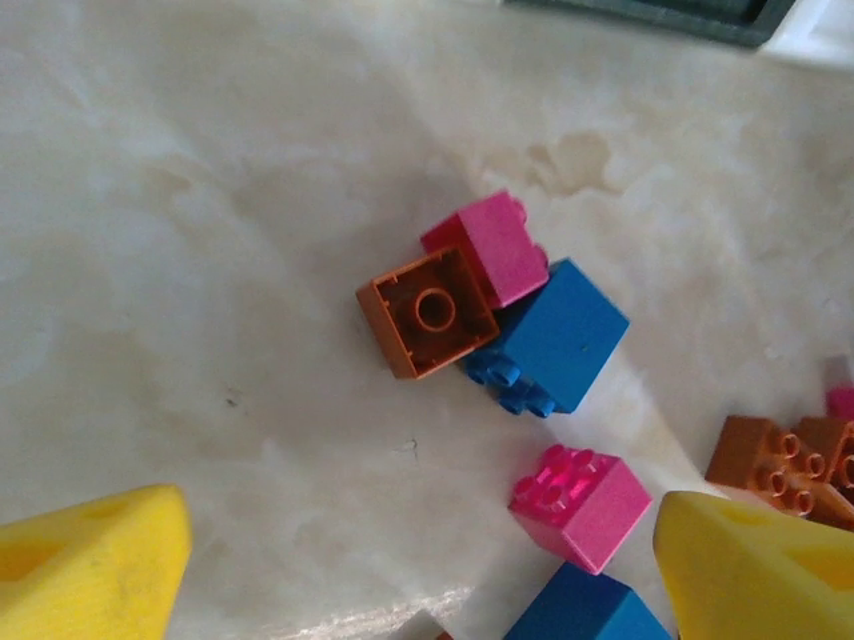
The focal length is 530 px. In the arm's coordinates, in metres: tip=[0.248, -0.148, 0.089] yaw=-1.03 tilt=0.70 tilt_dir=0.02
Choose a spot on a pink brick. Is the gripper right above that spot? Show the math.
Pink brick: at (841, 399)
Spot straight below the gripper: (326, 466)
Error right in the image ≈ 0.239 m
Error up in the image ≈ 0.021 m
Image right, in the arm's axes = (cos(yaw), sin(yaw)) = (cos(-1.03), sin(-1.03)) = (0.515, -0.857)
Image up, in the arm's axes = (-sin(yaw), cos(yaw)) = (0.857, 0.515)
Move = error right × image right + error up × image up = 0.239 × (0.515, -0.857) + 0.021 × (0.857, 0.515) = (0.141, -0.194) m
New position = tip + move = (0.248, -0.148) + (0.141, -0.194) = (0.389, -0.342) m
Length of the move = √(0.141² + (-0.194)²) = 0.240 m
Lined up (within 0.02 m)? 0.240 ≥ 0.02, so no
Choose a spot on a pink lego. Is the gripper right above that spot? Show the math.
Pink lego: at (585, 500)
Spot straight below the gripper: (326, 466)
Error right in the image ≈ 0.072 m
Error up in the image ≈ -0.010 m
Image right, in the arm's axes = (cos(yaw), sin(yaw)) = (cos(-1.03), sin(-1.03)) = (0.515, -0.857)
Image up, in the arm's axes = (-sin(yaw), cos(yaw)) = (0.857, 0.515)
Move = error right × image right + error up × image up = 0.072 × (0.515, -0.857) + (-0.010) × (0.857, 0.515) = (0.029, -0.067) m
New position = tip + move = (0.248, -0.148) + (0.029, -0.067) = (0.277, -0.215) m
Length of the move = √(0.029² + (-0.067)²) = 0.073 m
Lined up (within 0.02 m)? 0.073 ≥ 0.02, so no
